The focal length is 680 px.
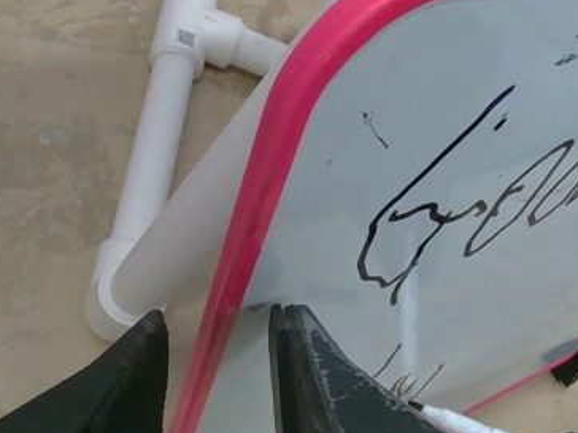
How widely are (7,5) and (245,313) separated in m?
0.334

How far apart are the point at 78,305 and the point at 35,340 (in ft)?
0.090

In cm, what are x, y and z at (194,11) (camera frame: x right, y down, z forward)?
(-5.9, -12.7, 41.8)

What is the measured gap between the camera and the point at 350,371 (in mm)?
105

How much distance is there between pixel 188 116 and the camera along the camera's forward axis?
0.422 meters

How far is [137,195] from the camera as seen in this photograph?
36.4 cm

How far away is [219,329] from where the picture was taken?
145 millimetres

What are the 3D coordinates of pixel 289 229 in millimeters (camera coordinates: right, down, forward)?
(0, 2, 129)

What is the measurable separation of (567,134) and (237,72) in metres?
0.318

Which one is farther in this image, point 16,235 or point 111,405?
point 16,235

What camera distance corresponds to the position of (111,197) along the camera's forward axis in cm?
38.0

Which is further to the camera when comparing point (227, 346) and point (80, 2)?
point (80, 2)

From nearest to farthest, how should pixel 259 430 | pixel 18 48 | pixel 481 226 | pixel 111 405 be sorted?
1. pixel 111 405
2. pixel 481 226
3. pixel 259 430
4. pixel 18 48

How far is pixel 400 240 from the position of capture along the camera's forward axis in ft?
0.521

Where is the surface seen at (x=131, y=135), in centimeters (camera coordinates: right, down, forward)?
(-9.4, -4.8, 40.0)

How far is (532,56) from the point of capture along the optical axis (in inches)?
4.92

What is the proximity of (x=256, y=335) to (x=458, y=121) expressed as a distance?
6.5cm

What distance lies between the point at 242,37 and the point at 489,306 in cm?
26.0

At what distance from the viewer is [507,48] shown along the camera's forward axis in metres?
0.119

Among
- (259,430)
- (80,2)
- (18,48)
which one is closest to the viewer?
(259,430)

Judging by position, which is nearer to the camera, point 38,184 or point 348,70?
point 348,70

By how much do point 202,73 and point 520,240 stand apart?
0.286 m

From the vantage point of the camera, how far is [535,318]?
0.292m
